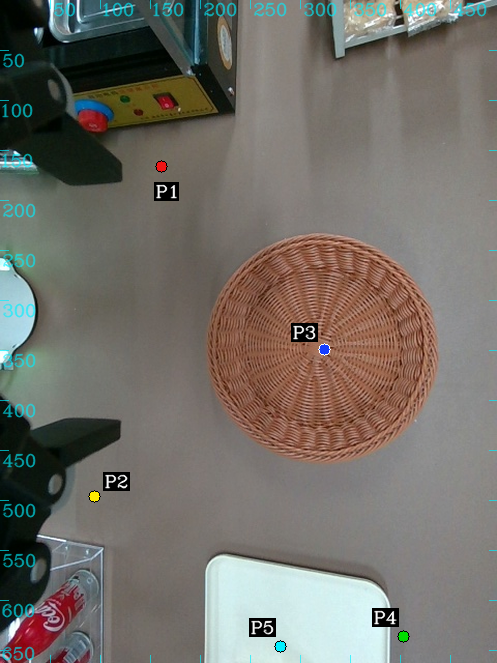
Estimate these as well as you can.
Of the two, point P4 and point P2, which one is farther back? Point P2.
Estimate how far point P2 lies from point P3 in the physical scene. 45.9 centimetres.
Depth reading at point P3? 55.6 centimetres.
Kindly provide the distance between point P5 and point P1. 75.1 centimetres.
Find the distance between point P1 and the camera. 64.0 centimetres.
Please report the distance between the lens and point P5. 58.3 centimetres.
